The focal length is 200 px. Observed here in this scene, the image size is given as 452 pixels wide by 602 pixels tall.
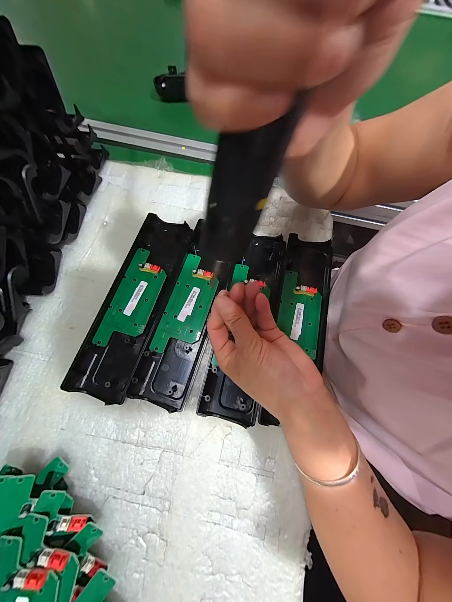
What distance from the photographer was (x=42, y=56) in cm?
25.0

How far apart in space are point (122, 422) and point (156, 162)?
40.1 cm

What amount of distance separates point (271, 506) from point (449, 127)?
14.80 inches

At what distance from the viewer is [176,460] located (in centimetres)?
22.5

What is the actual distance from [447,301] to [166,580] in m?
0.342

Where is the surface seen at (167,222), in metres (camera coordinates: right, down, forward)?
(-0.089, -0.120, 0.308)

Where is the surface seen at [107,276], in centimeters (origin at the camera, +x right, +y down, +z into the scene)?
(-16.5, -3.5, 28.3)

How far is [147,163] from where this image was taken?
35.5 centimetres

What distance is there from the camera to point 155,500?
0.214 meters

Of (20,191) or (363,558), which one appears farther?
(20,191)

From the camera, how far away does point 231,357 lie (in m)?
0.187

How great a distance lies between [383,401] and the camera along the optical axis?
0.159 meters

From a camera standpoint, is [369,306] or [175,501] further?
[175,501]

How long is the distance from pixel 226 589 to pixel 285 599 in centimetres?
5.6

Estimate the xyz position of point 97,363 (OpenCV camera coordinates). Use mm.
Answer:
(-158, 77, 249)

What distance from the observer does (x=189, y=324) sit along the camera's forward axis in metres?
0.259

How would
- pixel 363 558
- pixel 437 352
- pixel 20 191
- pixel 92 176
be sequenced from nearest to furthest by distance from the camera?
pixel 437 352 → pixel 363 558 → pixel 20 191 → pixel 92 176

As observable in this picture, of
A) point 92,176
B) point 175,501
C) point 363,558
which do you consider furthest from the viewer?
point 92,176

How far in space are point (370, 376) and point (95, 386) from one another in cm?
28.6

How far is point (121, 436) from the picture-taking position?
229 mm

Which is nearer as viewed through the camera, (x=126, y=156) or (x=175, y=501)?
(x=175, y=501)

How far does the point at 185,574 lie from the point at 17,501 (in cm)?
17.2

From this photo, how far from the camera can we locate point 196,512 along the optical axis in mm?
211
